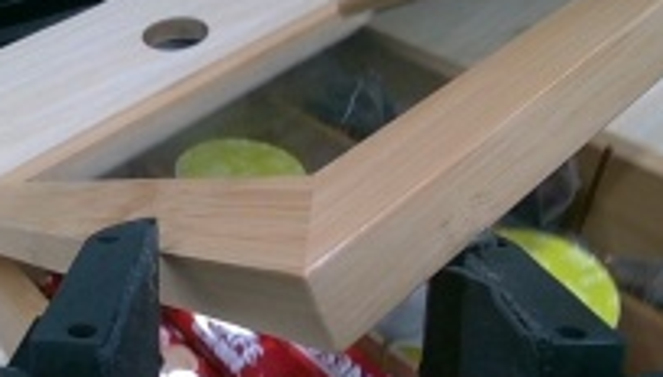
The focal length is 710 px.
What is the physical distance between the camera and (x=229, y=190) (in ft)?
0.383

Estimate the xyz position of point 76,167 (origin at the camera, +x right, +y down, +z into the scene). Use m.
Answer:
(-0.101, -0.009, 0.270)

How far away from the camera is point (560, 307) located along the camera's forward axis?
0.079 meters

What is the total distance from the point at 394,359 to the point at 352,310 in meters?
0.141

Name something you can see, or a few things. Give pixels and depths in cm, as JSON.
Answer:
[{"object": "wooden lid", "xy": [459, 160], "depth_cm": 9.4}]

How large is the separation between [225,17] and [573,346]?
0.505 metres

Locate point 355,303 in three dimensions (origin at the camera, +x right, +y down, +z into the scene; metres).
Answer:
(0.003, 0.014, 0.086)

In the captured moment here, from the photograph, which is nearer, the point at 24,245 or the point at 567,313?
the point at 567,313

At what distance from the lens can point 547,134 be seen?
109 mm

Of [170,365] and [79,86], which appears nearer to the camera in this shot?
[170,365]

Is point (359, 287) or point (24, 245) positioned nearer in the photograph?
point (359, 287)

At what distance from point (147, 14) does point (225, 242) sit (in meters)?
0.490

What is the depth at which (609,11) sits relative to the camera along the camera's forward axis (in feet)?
0.474

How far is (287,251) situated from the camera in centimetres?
8.6

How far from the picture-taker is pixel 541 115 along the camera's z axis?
10.7cm

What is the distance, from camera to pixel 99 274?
81 millimetres

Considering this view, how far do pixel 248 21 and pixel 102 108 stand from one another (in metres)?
0.144

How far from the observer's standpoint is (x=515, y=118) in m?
0.102
